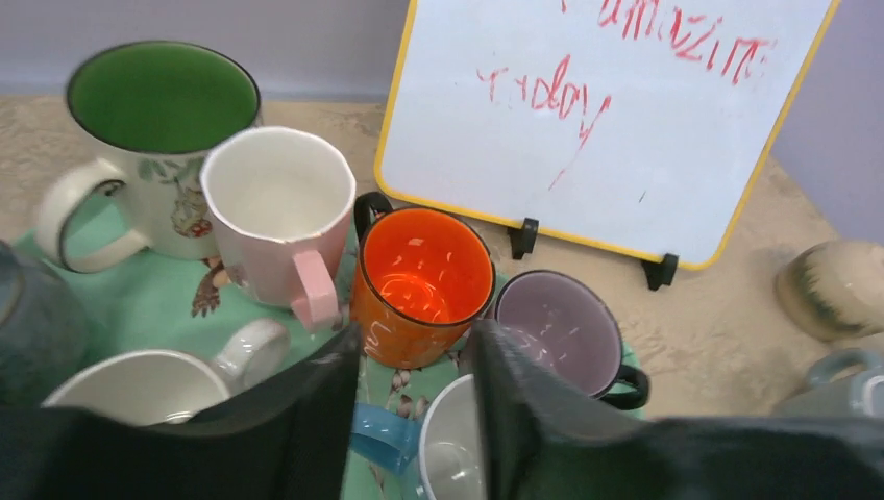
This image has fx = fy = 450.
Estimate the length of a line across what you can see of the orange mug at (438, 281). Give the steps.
Actual size ~ 8.8 cm
Edges: (354, 278), (494, 284)
Apparent size = sqrt((494 - 354)**2 + (284 - 278)**2) = 140 px
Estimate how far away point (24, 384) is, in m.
0.213
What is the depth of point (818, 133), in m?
0.655
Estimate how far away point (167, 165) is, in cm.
24.6
